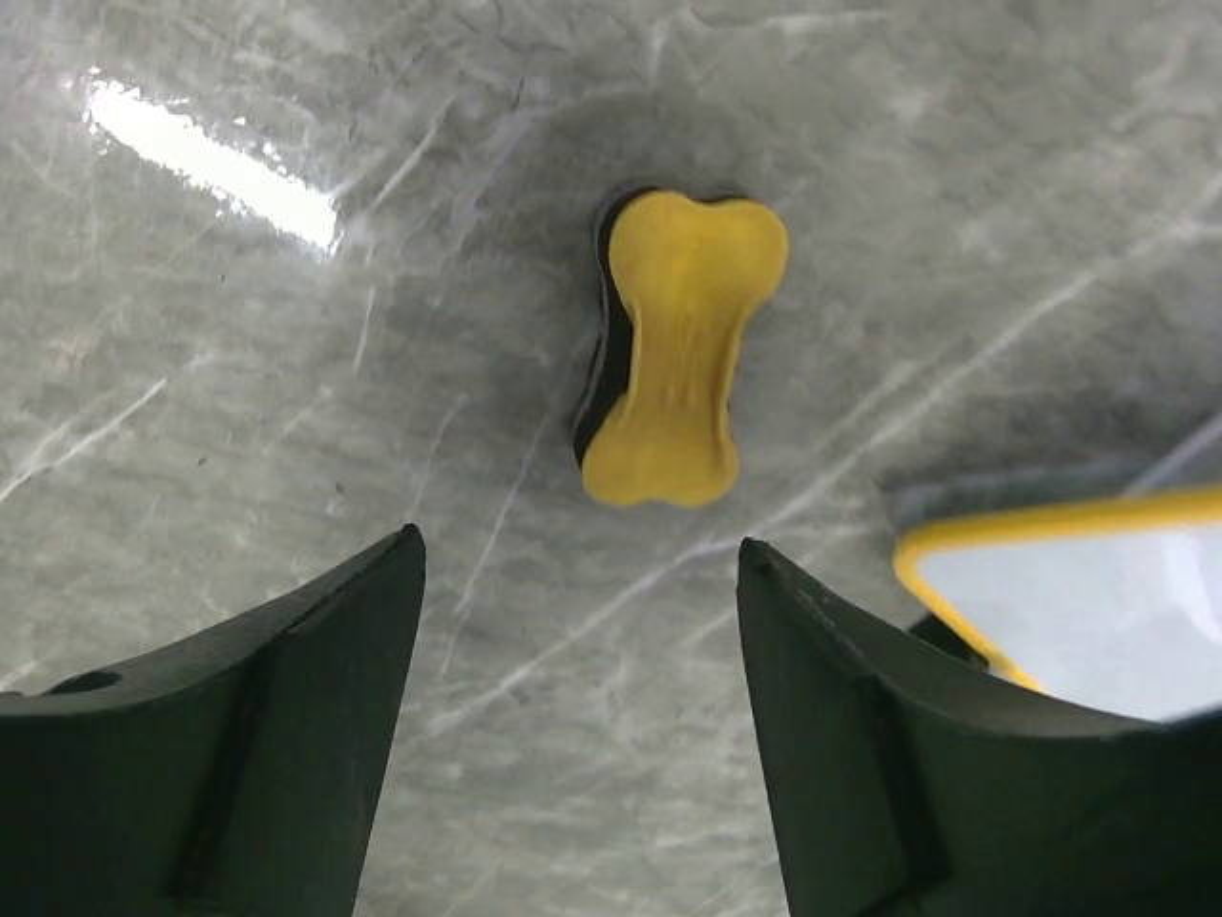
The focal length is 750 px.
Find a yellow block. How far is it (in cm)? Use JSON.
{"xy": [694, 266], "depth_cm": 15.2}
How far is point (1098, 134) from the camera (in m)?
0.17
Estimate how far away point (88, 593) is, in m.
0.19
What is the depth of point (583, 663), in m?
0.23
